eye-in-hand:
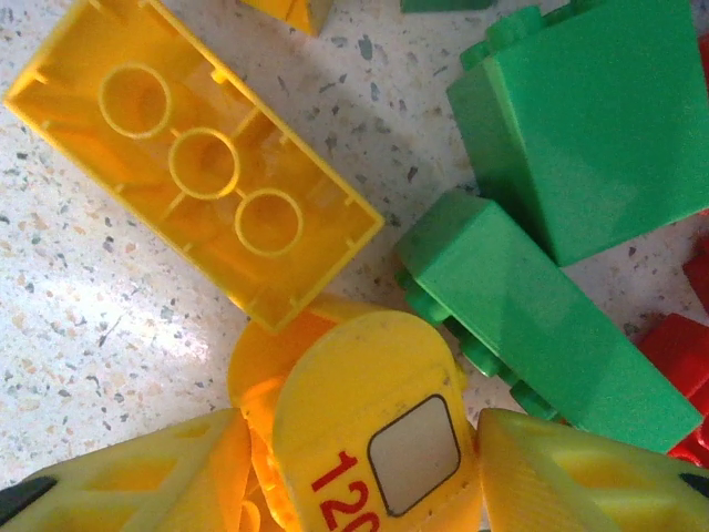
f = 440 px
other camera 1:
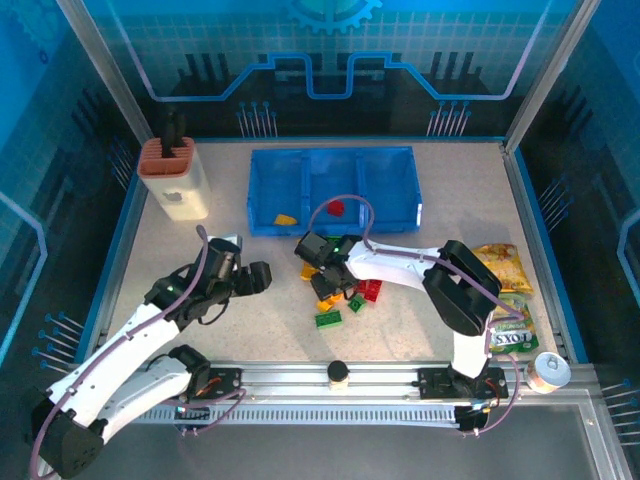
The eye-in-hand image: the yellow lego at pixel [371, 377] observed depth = 2.8 inches
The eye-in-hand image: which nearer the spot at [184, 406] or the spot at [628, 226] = the spot at [628, 226]
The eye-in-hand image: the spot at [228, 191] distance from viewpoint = 3.2 inches
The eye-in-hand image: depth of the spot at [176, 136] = 3.2 inches
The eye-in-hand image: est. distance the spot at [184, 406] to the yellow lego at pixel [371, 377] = 2.6 inches
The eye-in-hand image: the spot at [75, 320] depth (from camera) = 4.2 inches
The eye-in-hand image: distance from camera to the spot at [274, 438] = 2.6 inches
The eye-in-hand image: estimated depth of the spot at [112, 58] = 3.0 inches
